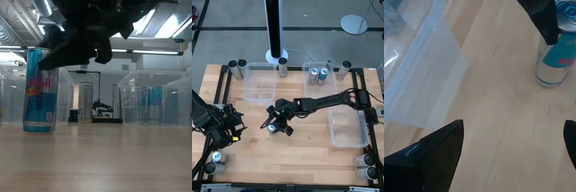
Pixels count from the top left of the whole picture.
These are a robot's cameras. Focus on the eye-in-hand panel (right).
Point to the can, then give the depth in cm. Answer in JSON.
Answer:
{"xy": [562, 48], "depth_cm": 18.1}

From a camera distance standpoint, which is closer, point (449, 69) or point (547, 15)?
point (547, 15)

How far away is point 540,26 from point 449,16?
0.30 m

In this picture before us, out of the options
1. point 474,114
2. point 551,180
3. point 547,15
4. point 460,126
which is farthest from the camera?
point 474,114

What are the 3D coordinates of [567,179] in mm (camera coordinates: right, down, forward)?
(120, 115, 226)

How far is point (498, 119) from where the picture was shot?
28.5cm

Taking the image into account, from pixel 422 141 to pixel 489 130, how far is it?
0.702ft

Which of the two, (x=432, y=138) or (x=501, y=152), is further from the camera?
(x=501, y=152)

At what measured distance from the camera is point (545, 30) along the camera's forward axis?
162mm

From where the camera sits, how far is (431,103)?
0.31 m

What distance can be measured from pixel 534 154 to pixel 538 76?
120 mm

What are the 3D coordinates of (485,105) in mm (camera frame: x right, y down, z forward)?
(9, 17, 302)

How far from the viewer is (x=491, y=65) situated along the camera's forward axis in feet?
1.08

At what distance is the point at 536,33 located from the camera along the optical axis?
1.074 feet

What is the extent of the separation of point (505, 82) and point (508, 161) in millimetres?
133

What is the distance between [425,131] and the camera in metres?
0.32

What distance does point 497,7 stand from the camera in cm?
37.9

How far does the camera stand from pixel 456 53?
330 mm
